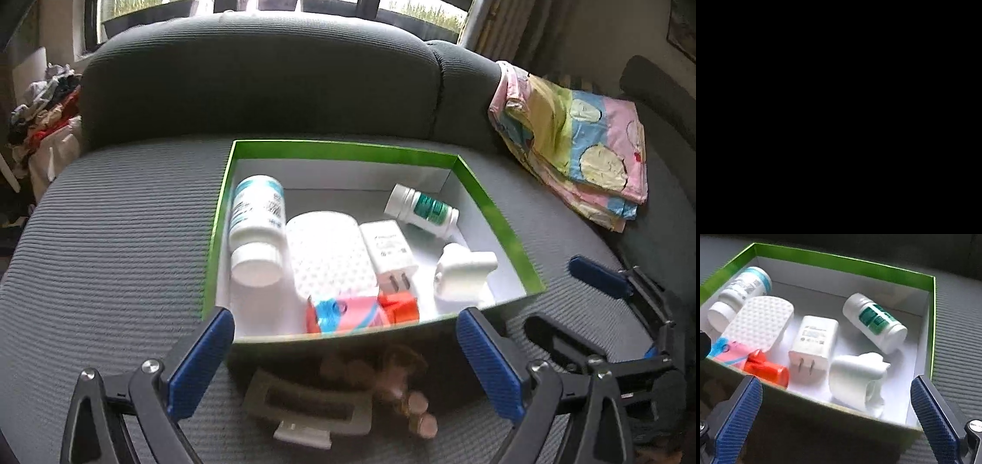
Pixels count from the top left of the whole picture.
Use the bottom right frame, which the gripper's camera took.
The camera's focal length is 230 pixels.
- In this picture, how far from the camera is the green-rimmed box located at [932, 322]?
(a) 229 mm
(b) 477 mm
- a
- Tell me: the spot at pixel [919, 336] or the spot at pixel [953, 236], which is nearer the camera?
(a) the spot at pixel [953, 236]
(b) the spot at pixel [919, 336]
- b
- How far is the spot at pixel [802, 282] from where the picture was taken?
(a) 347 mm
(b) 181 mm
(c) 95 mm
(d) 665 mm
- a
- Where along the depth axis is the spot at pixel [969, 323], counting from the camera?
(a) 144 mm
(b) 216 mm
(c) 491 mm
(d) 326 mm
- d
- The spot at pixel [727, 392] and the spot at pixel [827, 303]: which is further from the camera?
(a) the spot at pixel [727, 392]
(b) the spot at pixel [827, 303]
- b
